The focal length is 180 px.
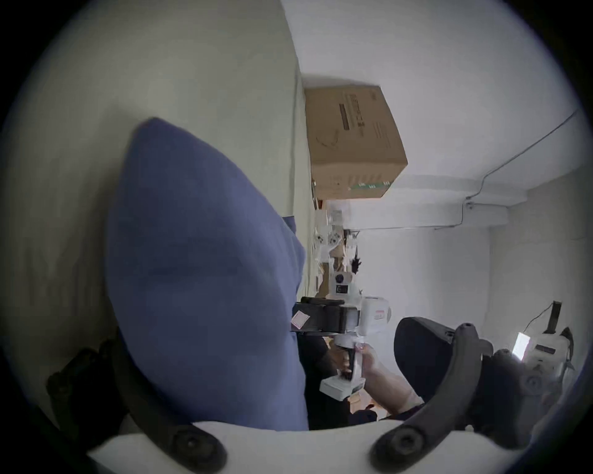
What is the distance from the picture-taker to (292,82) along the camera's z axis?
0.359m

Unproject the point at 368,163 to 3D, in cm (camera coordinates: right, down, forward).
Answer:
(33.7, -34.7, 73.2)

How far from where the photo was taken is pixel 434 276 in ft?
8.745

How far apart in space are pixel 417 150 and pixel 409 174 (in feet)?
1.833

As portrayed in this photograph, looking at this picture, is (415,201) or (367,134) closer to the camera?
(367,134)

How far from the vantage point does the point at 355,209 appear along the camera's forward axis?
2760mm

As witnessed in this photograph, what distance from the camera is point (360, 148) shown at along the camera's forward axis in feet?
2.434

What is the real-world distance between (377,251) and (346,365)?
3056 mm

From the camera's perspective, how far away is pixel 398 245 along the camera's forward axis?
292.4cm

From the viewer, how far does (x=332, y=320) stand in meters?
0.222

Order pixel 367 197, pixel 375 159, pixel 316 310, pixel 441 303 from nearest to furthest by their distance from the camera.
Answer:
pixel 316 310 < pixel 375 159 < pixel 367 197 < pixel 441 303

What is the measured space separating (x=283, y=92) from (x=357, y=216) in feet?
9.343

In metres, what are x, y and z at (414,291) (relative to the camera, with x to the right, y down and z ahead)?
(2.183, 1.005, 2.698)

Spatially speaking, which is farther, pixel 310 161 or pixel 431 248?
pixel 431 248

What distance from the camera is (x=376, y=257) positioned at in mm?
2966

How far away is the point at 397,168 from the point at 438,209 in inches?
113.76

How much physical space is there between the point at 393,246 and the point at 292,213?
10.539 feet

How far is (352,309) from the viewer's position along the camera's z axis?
0.223 metres

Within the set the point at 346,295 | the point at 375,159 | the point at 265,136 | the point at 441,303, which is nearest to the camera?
the point at 265,136

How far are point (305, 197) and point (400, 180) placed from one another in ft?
6.963

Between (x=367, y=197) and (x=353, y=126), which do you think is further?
(x=367, y=197)

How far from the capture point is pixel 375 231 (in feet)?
10.046

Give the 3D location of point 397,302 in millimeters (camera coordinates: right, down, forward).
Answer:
(1831, 1177, 2730)
